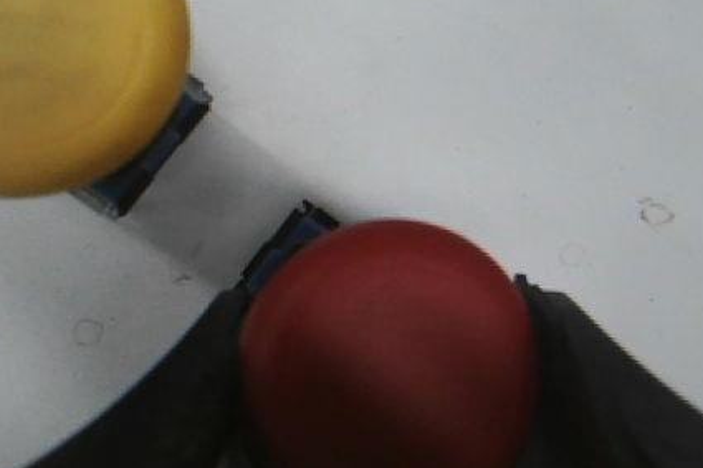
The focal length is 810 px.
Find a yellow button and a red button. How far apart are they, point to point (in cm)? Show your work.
Yellow button: at (22, 15), depth ~ 9.0 cm
Red button: at (389, 362), depth ~ 9.7 cm
Gap across the image ~ 5.7 cm
Depth gap = 9.7 - 9.0 = 0.7 cm
Straight-line distance = sqrt(gap across the image**2 + depth gap**2) = sqrt(5.7**2 + 0.7**2) = 5.7 cm
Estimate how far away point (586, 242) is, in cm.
18.7
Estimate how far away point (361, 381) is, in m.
0.097
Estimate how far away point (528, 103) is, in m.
0.186
